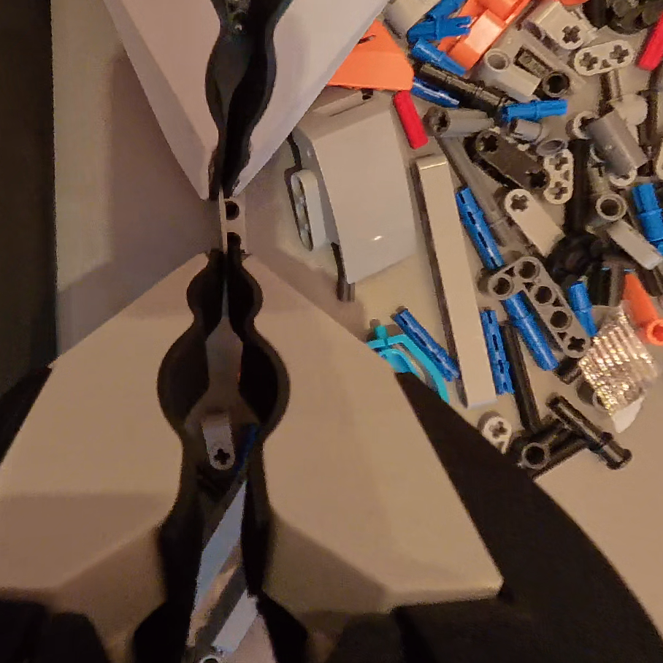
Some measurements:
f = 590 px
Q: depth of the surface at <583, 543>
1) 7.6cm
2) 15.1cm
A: 1)
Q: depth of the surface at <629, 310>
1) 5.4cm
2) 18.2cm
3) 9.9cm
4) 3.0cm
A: 2)
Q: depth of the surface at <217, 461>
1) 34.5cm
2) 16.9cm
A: 2)
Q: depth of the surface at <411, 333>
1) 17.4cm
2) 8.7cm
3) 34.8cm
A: 1)
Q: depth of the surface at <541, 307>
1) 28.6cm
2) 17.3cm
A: 2)
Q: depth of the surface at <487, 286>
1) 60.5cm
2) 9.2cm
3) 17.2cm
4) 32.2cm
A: 3)
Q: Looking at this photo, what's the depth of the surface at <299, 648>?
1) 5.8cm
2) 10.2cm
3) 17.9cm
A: 3)
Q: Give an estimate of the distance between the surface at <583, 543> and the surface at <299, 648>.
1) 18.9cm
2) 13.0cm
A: 2)
